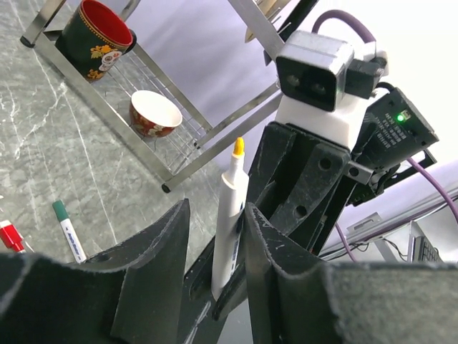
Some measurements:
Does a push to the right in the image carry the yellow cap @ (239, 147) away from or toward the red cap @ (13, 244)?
Away from.
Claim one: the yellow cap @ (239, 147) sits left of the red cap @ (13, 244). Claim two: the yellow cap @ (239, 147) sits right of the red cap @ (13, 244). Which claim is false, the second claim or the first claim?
The first claim.
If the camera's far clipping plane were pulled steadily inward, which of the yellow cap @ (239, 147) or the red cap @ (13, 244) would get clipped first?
The red cap.
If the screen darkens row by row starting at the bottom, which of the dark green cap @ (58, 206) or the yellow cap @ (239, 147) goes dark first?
The dark green cap.
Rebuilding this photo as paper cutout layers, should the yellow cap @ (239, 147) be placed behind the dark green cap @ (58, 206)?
No.
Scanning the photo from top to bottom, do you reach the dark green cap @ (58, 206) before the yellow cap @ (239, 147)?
No.
